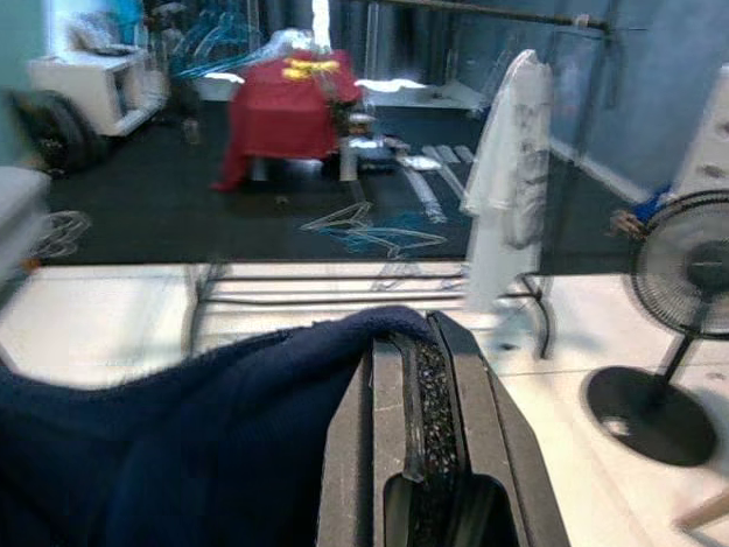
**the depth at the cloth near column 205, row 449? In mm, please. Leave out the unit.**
108

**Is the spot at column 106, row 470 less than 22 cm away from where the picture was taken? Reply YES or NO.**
YES

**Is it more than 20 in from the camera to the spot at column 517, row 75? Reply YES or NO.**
YES

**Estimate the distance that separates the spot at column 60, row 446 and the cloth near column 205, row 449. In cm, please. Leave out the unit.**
4.6

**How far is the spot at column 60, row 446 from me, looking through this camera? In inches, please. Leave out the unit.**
4.9

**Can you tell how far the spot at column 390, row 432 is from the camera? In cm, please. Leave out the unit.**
7.2

